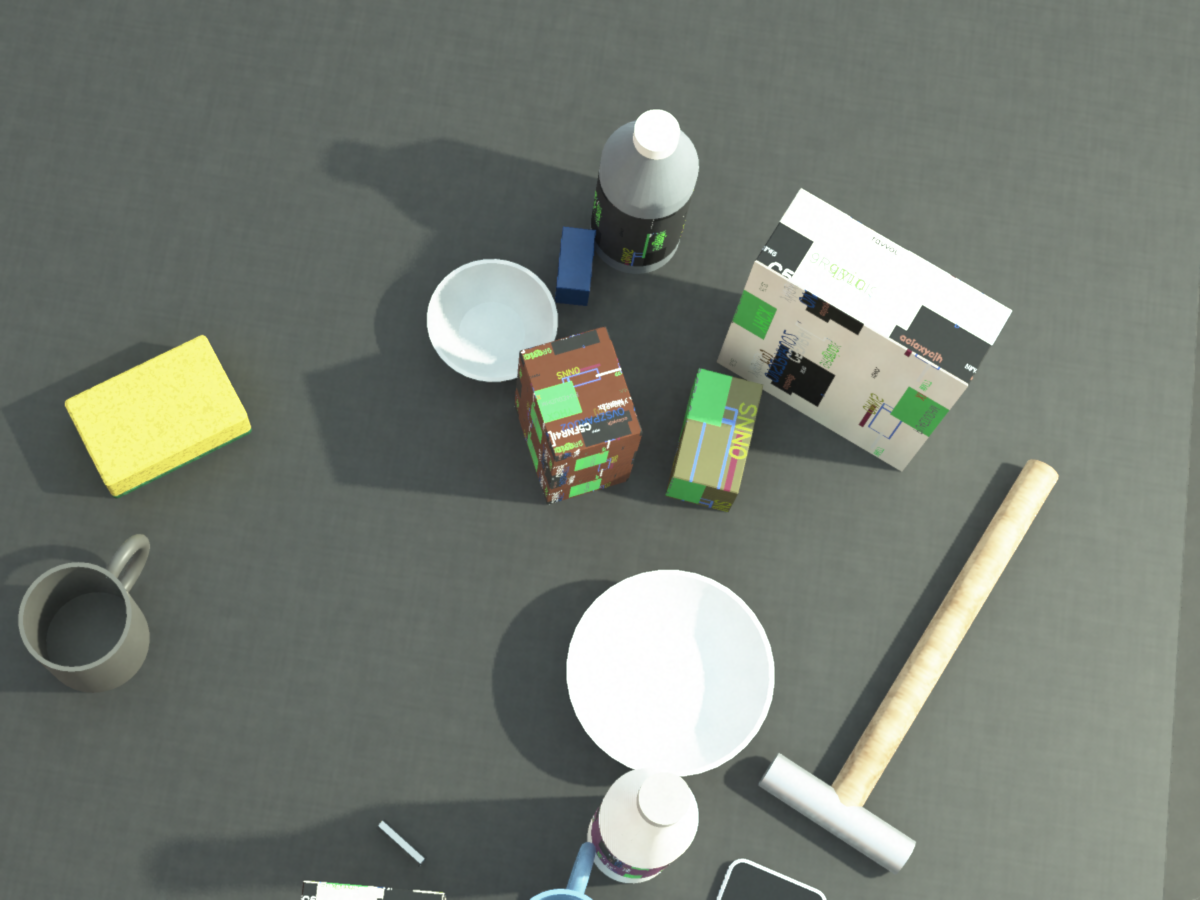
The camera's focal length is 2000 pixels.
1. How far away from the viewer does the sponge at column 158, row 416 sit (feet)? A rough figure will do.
5
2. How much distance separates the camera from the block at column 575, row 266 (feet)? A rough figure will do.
5
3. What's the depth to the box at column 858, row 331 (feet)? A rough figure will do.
4
